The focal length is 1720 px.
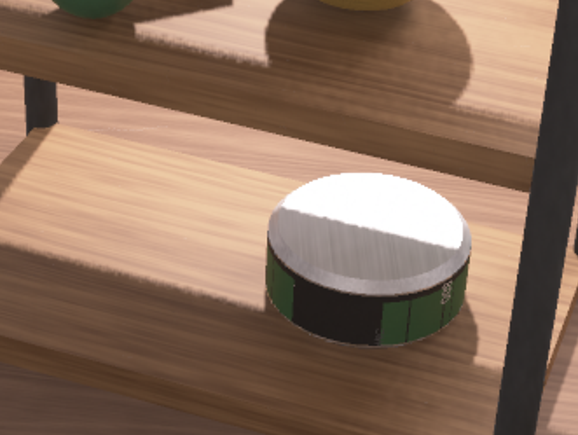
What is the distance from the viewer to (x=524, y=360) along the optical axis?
0.602 metres

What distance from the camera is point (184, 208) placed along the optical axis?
30.53 inches

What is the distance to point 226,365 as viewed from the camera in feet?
2.255

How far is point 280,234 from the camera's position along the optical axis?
70.2 centimetres
